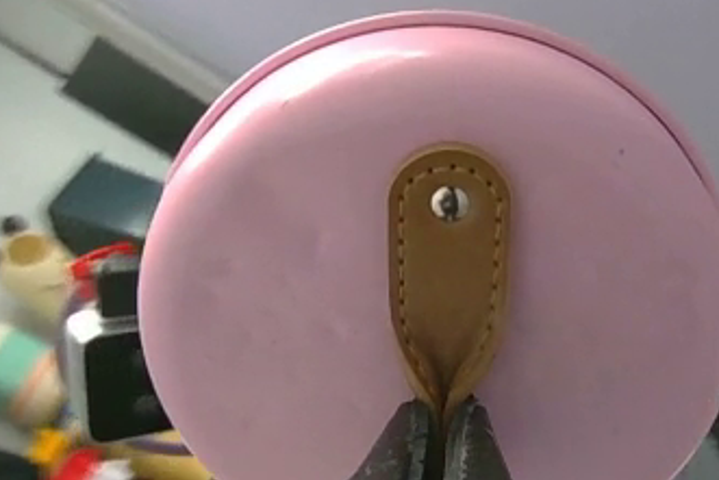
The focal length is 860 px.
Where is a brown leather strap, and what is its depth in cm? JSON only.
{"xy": [450, 200], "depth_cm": 13.0}
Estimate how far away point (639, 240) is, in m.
0.136
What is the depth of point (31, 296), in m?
2.561
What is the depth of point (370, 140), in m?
0.127
